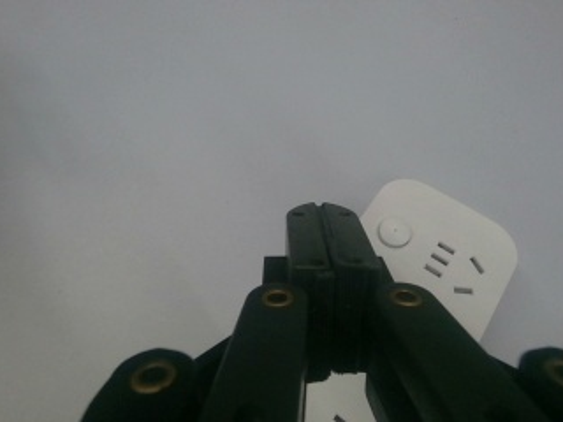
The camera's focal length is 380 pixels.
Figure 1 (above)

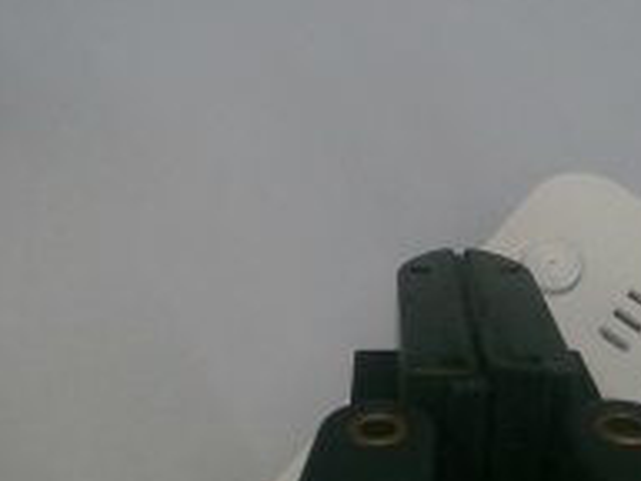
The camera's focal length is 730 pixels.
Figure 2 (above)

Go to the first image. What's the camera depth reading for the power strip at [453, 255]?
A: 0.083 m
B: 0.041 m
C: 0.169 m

C

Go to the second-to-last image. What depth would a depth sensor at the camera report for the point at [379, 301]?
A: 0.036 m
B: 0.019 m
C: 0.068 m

C

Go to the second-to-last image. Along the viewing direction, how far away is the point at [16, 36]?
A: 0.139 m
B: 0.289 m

B

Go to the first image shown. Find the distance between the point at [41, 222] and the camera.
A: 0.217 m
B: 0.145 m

A

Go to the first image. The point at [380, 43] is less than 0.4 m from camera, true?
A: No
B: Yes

B

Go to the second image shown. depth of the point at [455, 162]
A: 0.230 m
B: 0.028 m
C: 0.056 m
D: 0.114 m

A

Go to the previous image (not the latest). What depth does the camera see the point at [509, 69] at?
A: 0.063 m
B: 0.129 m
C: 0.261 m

C

